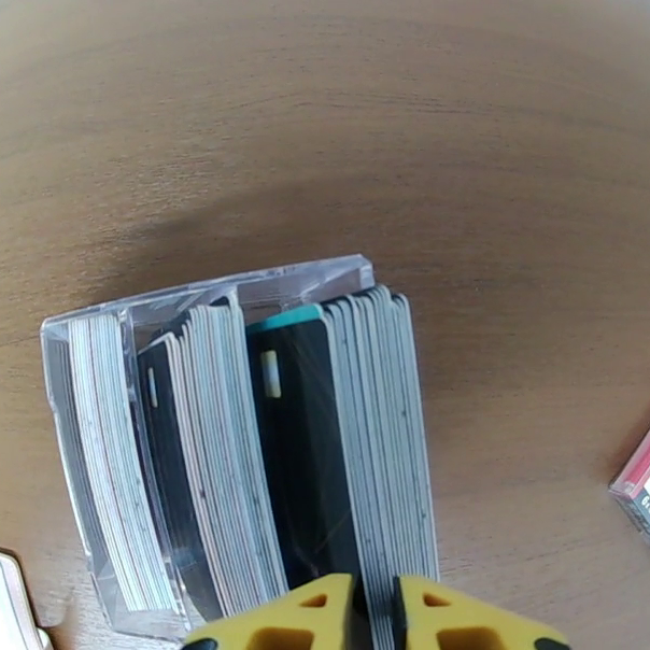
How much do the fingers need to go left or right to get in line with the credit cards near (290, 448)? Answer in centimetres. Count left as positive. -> 2.6
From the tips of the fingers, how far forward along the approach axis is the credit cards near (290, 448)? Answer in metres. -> 0.024
